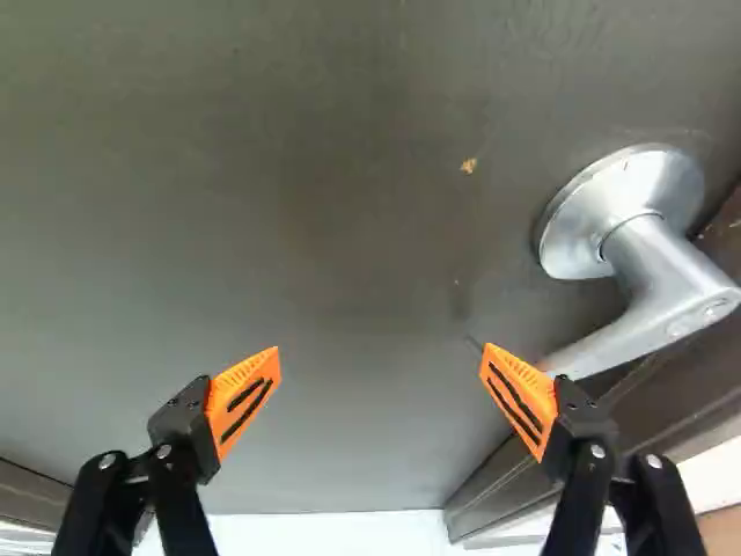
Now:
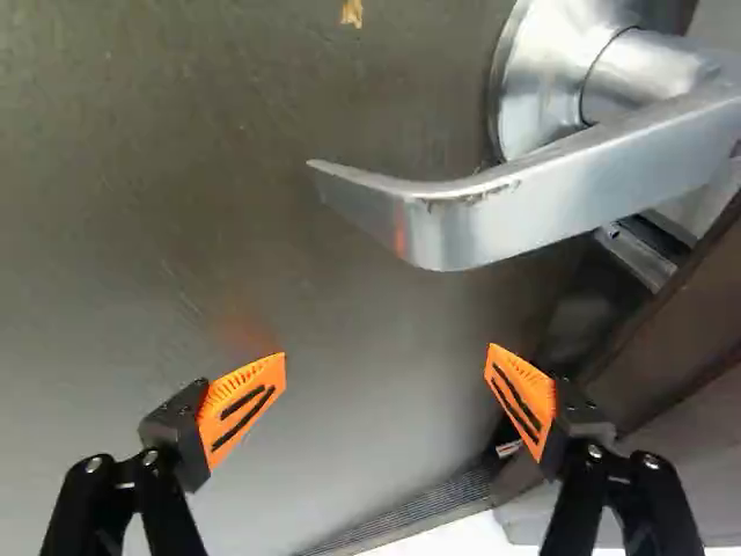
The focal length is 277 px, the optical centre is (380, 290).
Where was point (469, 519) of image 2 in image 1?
[417, 512]
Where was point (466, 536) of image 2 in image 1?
[410, 526]
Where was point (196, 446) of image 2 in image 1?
on the gripper
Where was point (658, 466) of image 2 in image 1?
on the gripper
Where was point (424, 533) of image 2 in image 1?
[374, 512]
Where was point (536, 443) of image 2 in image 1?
on the gripper
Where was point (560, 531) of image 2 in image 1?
on the gripper
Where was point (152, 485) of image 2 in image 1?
on the gripper
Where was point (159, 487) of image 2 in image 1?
on the gripper
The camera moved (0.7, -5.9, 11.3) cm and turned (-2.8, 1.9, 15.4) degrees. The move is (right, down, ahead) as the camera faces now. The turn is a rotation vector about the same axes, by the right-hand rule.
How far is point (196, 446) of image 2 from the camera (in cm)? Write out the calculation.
Same point in image 1: it moves with the camera, so can't triangulate
Estimated depth ≈ 10.9 cm
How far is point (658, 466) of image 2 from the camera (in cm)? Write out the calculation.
Same point in image 1: it moves with the camera, so can't triangulate
Estimated depth ≈ 9.6 cm
